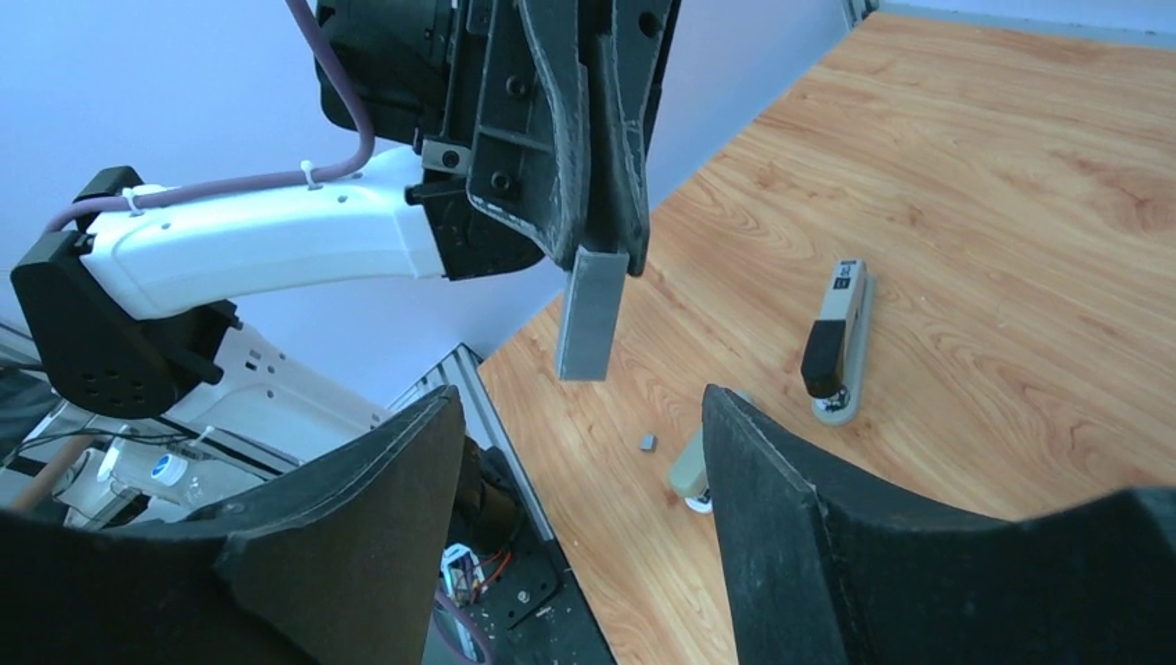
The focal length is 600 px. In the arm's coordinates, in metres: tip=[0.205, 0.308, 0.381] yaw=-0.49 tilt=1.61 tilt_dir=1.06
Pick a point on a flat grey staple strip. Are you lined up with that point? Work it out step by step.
Flat grey staple strip: at (591, 315)
Going straight down, the gripper lands: below the image
Offset right in the image ≈ 0.016 m
Offset up in the image ≈ 0.012 m
Image right, in the arm's axes = (cos(yaw), sin(yaw)) = (cos(-0.49), sin(-0.49)) = (0.882, -0.471)
Image up, in the arm's axes = (-sin(yaw), cos(yaw)) = (0.471, 0.882)
Move = offset right * image right + offset up * image up = 0.016 * (0.882, -0.471) + 0.012 * (0.471, 0.882) = (0.020, 0.003) m
New position = tip + move = (0.205, 0.308) + (0.020, 0.003) = (0.225, 0.311) m
Distance to move = sqrt(0.020^2 + 0.003^2) = 0.02022 m
Lined up (within 0.02 m)? 0.02022 >= 0.02, so no
